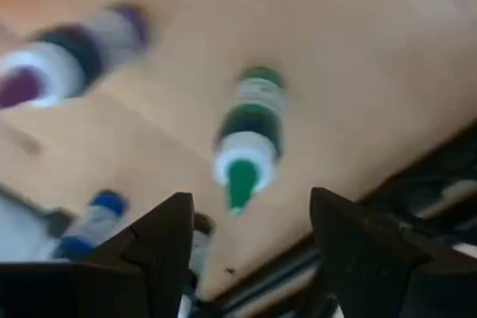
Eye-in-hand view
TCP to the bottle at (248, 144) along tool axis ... 4 cm
